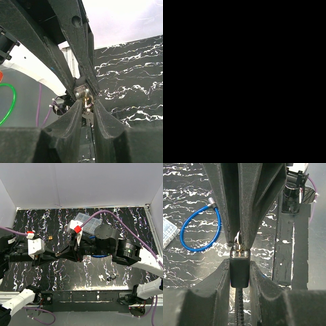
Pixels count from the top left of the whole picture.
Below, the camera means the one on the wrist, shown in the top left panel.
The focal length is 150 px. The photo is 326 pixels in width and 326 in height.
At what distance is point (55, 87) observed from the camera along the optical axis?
17.81 inches

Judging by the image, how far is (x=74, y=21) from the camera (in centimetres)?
12.6

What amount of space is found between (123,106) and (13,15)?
1.674 feet

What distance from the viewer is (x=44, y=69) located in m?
0.419

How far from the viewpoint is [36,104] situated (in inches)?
25.27

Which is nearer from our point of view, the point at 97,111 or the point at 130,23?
the point at 97,111

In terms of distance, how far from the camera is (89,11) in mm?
618

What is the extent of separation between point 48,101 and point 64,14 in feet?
1.812

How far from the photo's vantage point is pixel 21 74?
0.752 meters

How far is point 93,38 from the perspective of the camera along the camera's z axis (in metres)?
0.192

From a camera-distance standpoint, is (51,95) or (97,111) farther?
(51,95)

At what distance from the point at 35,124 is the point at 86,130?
0.210 m

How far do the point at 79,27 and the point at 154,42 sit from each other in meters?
0.665

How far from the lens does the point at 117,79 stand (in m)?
0.620

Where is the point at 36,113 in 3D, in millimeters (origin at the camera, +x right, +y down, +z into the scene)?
(-188, 132, 620)

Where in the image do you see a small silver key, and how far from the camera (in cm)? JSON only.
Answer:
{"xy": [86, 107], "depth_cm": 14.9}

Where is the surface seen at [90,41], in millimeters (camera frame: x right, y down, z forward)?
(11, -49, 182)

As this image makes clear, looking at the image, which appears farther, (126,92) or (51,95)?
(51,95)
